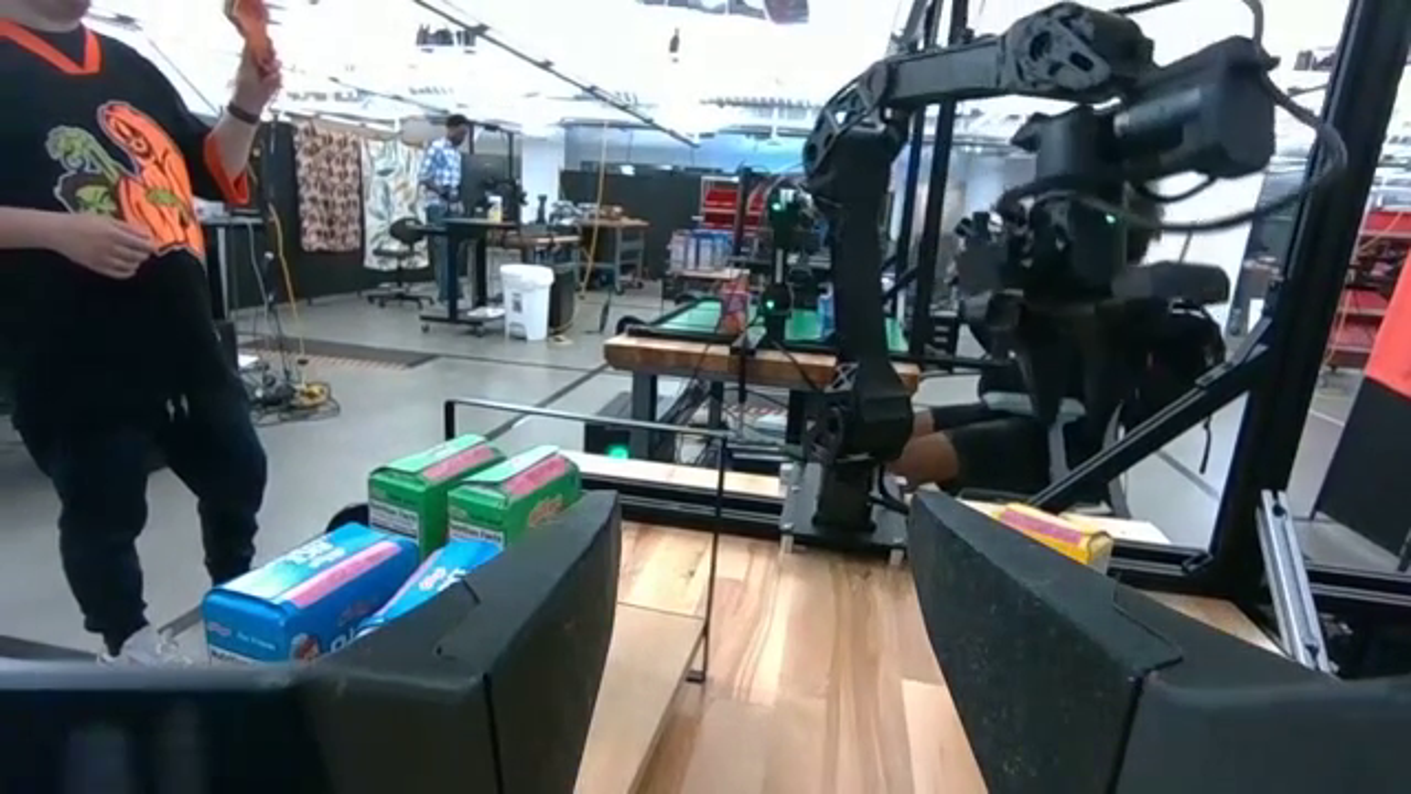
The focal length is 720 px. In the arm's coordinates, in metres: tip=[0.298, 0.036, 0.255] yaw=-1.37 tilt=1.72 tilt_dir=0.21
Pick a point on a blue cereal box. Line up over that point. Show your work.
Blue cereal box: pixel (281, 616)
Going straight down, the gripper lands: below the picture
Offset right in the picture ≈ -0.157 m
Offset up in the picture ≈ 0.127 m
Picture right, in the arm's axes = (cos(yaw), sin(yaw)) = (cos(-1.37), sin(-1.37)) = (0.199, -0.980)
Picture up, in the arm's axes = (-sin(yaw), cos(yaw)) = (0.980, 0.199)
Move = offset right · picture right + offset up · picture up = -0.157 · (0.199, -0.980) + 0.127 · (0.980, 0.199) = (0.093, 0.179) m
Target = tip + move = (0.298, 0.036) + (0.093, 0.179) = (0.391, 0.215) m
Length of the move = √(0.093² + 0.179²) = 0.202 m
Lined up before the move (within 0.02 m)? 0.202 ≥ 0.02, so no
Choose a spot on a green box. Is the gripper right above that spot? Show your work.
Green box: pixel (525, 488)
Going straight down, the gripper lands: below the picture
Offset right in the picture ≈ -0.104 m
Offset up in the picture ≈ 0.262 m
Picture right, in the arm's axes = (cos(yaw), sin(yaw)) = (cos(-1.37), sin(-1.37)) = (0.199, -0.980)
Picture up, in the arm's axes = (-sin(yaw), cos(yaw)) = (0.980, 0.199)
Move = offset right · picture right + offset up · picture up = -0.104 · (0.199, -0.980) + 0.262 · (0.980, 0.199) = (0.236, 0.154) m
Target = tip + move = (0.298, 0.036) + (0.236, 0.154) = (0.534, 0.190) m
Length of the move = √(0.236² + 0.154²) = 0.282 m
Lined up (within 0.02 m)? 0.282 ≥ 0.02, so no
